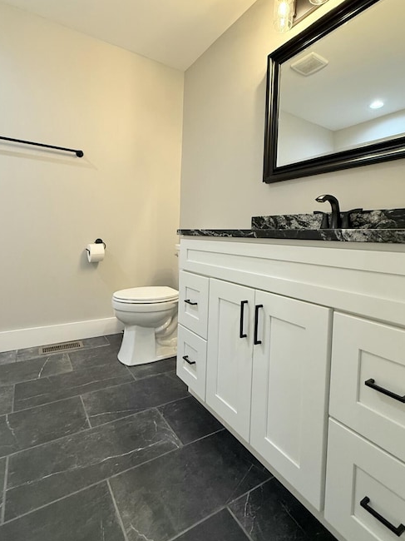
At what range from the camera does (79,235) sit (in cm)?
211

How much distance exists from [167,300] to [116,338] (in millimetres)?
747

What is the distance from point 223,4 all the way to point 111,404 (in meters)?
2.40

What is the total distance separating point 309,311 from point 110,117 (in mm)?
2135

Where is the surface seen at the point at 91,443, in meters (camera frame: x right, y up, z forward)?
(-0.44, -0.68, 1.17)

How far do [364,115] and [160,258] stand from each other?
1.83 metres

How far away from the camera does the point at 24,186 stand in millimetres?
1883

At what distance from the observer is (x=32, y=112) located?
6.01 ft

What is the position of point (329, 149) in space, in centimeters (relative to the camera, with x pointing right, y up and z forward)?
(59, 57, 121)

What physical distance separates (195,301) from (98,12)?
2.02 metres

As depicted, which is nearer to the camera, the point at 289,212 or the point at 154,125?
the point at 289,212

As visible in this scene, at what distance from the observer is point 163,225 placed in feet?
8.01

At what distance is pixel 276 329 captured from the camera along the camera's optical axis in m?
0.84

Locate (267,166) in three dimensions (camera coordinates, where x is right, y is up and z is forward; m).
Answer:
(0.37, 0.60, 1.50)

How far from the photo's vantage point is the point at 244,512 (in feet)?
2.97

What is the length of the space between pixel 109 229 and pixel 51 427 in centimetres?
139

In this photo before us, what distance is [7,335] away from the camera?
1.96m

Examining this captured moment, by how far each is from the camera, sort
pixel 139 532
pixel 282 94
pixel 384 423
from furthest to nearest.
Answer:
pixel 282 94, pixel 139 532, pixel 384 423

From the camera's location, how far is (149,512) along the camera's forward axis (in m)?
0.90

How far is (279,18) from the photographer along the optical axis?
50.6 inches

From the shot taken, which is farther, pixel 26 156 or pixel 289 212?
pixel 26 156

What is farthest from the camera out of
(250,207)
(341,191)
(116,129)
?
(116,129)

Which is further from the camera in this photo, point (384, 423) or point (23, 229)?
point (23, 229)
